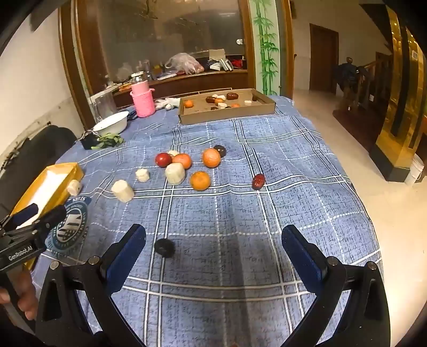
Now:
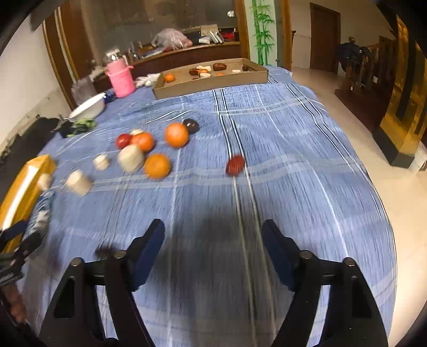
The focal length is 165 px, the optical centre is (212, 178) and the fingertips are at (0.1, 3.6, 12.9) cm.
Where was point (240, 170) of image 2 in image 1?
[262, 185]
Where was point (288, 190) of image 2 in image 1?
[295, 197]
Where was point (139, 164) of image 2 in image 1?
[183, 178]
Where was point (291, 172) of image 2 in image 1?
[296, 186]
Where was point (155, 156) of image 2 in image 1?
[200, 173]
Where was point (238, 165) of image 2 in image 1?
[261, 182]
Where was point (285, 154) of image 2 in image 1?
[292, 173]
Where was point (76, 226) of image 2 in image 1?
[123, 226]
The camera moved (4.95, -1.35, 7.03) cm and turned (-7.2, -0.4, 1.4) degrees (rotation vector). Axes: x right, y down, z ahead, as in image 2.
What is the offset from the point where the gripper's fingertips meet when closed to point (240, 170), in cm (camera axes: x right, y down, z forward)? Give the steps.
Match in image 1: (262, 185)
Lens distortion: too large to triangulate
Depth ~ 17.6 cm
Right of the camera = (x - centre x) * depth / focal length = (240 - 212) * 17.6 / 165 = 3.0 cm
Down from the camera = (y - centre y) * depth / focal length = (170 - 178) * 17.6 / 165 = -0.9 cm
Offset = (right, down, depth) - fingertips = (3.0, -0.9, 17.6) - (0.1, 3.6, 12.9) = (2.9, -4.5, 4.7) cm
Would the fingertips close on that exact spot? no
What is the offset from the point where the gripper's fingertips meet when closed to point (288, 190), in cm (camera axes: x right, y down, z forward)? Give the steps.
Match in image 1: (295, 197)
Lens distortion: too large to triangulate
Depth ~ 14.8 cm
Right of the camera ~ 7.5 cm
Down from the camera ~ 1.2 cm
Offset = (right, down, depth) - fingertips = (7.5, 1.2, 14.8) - (0.1, 3.6, 12.9) = (7.4, -2.4, 1.9) cm
Would the fingertips close on that exact spot? no
